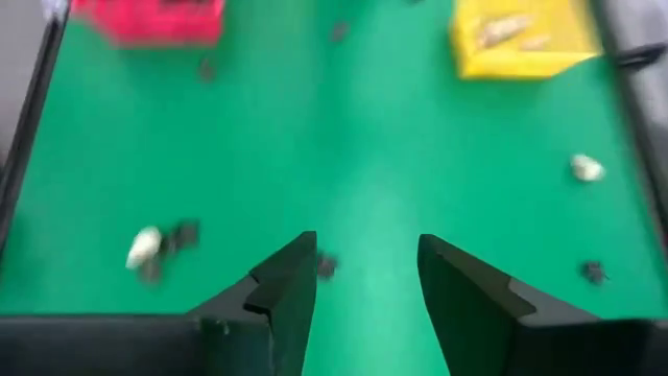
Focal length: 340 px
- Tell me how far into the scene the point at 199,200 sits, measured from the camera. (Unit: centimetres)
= 35.4
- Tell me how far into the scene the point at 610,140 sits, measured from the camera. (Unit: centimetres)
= 42.7
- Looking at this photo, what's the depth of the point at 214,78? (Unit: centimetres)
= 39.8
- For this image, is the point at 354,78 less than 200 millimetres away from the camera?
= no
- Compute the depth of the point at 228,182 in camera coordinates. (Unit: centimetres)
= 36.3
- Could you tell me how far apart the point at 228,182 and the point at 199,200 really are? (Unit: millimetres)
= 34
